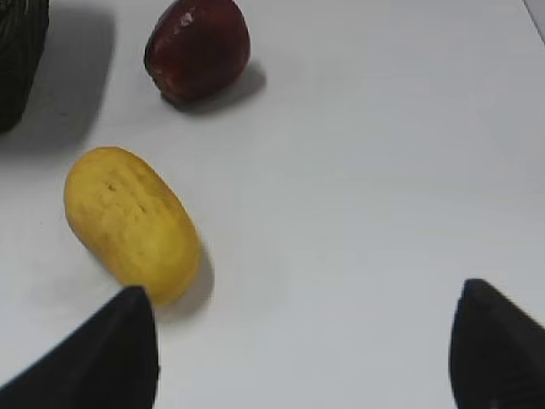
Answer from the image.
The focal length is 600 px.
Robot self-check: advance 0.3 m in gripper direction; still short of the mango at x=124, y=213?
No.
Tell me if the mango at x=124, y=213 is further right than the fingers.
No.
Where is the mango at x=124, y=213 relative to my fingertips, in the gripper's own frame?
Left: 0.100 m / down: 0.070 m / forward: 0.212 m.
